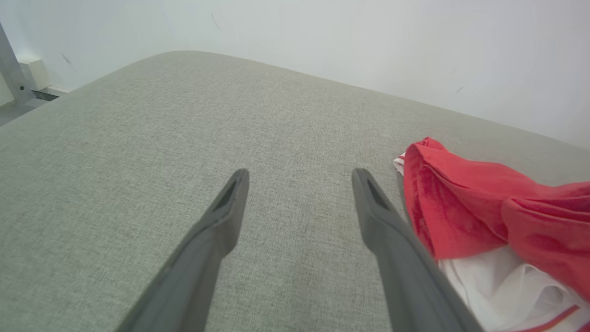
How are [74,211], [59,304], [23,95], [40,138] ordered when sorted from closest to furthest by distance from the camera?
[59,304], [74,211], [40,138], [23,95]

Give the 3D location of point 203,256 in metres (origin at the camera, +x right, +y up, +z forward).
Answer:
(-0.026, -0.025, 0.070)

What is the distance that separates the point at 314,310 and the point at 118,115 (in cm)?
26.7

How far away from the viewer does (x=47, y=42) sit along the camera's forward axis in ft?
2.229

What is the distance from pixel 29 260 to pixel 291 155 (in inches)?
7.85

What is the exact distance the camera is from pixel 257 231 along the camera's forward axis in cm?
18.3

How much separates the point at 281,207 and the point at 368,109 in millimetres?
219

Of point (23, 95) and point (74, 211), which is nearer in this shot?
point (74, 211)

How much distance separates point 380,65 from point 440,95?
6.40 inches

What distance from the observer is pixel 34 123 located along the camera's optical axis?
0.242 meters

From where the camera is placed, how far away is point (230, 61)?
1.360 feet

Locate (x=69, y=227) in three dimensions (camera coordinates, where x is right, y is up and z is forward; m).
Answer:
(-0.154, -0.042, 0.167)

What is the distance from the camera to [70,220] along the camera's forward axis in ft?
0.558

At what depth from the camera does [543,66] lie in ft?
1.684

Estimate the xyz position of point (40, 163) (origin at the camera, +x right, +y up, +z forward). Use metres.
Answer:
(-0.213, 0.002, 0.204)

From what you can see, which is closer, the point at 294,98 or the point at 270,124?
the point at 270,124

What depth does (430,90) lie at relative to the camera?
0.589 meters

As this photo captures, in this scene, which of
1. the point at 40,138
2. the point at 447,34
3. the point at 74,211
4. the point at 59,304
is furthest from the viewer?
the point at 447,34

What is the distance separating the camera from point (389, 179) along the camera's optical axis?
238 mm

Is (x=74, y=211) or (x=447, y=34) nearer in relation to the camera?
(x=74, y=211)

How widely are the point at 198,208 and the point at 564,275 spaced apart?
25.0 centimetres

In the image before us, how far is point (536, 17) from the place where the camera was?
0.469 m

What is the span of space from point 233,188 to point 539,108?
77.0cm
